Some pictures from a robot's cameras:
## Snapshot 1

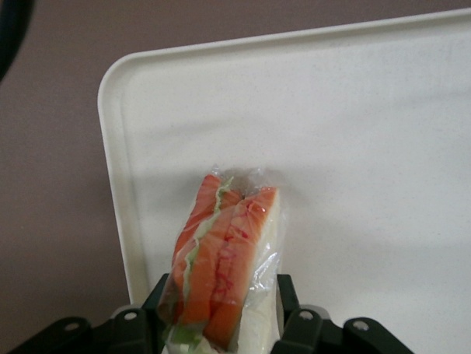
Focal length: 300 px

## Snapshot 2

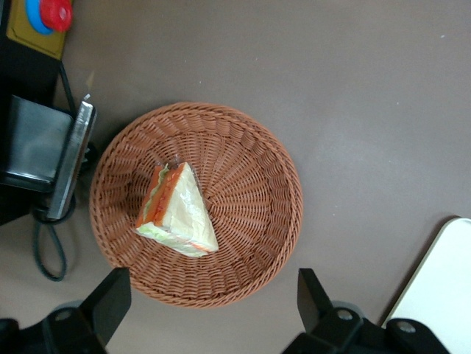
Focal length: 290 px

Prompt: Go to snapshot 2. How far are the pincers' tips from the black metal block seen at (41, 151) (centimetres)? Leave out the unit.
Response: 33.7

